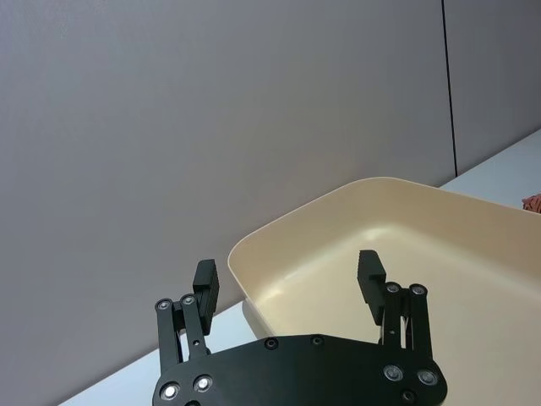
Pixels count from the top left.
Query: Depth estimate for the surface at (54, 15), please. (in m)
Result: 0.270m.
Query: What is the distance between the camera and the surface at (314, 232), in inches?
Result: I'd say 17.2in.
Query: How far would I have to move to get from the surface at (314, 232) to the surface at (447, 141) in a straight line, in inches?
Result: Straight line: 12.1in.
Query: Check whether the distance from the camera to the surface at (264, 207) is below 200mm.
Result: no
